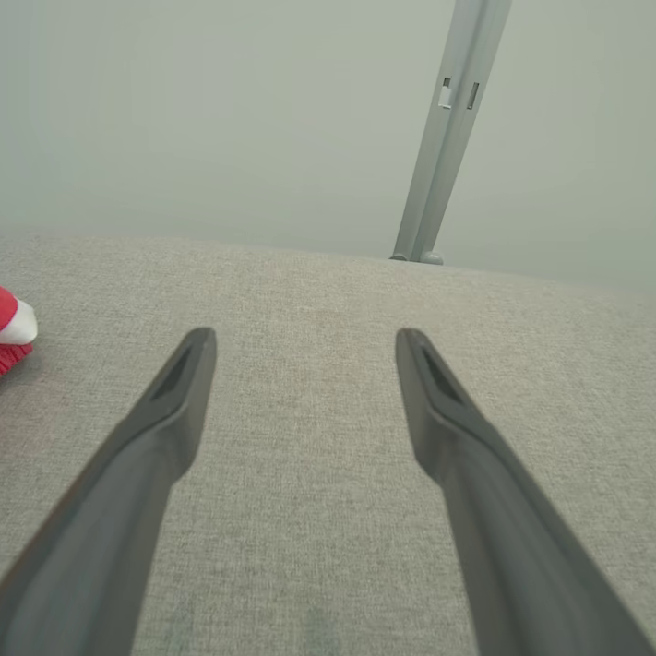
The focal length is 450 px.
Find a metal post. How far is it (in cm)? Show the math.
Position in the image: (424, 195)
Edge pixels: (426, 122), (470, 134)
Span in pixels = √((470 − 426)² + (134 − 122)²) = 46 px
True span ≈ 6.9 cm
Depth = focal length × true span ÷ span in pixels = 450 × 6.9 ÷ 46 = 67.5 cm
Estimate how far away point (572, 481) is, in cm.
22.0
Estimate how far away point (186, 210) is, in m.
0.71
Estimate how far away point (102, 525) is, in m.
0.06
